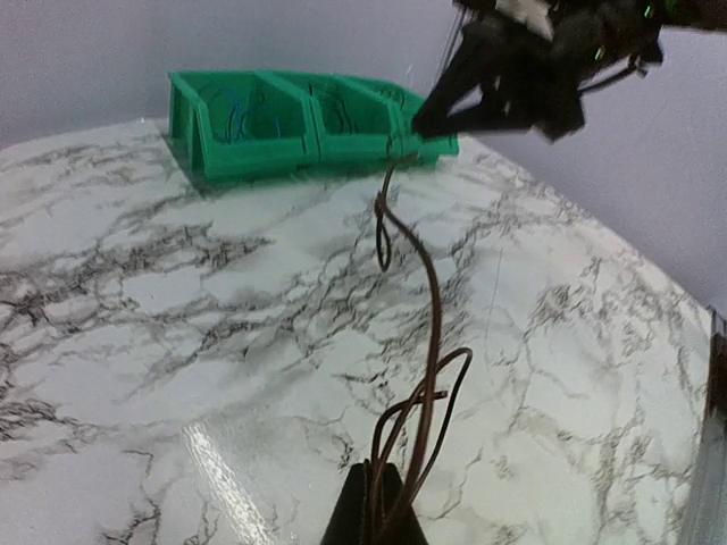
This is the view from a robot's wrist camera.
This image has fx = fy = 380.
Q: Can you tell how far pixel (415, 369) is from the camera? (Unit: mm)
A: 241 mm
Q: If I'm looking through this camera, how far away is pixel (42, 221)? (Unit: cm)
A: 24 cm
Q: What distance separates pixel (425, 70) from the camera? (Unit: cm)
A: 75 cm
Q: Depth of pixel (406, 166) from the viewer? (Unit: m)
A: 0.50 m
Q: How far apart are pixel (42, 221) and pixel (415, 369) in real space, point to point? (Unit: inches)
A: 13 in
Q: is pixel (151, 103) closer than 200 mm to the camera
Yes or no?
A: no
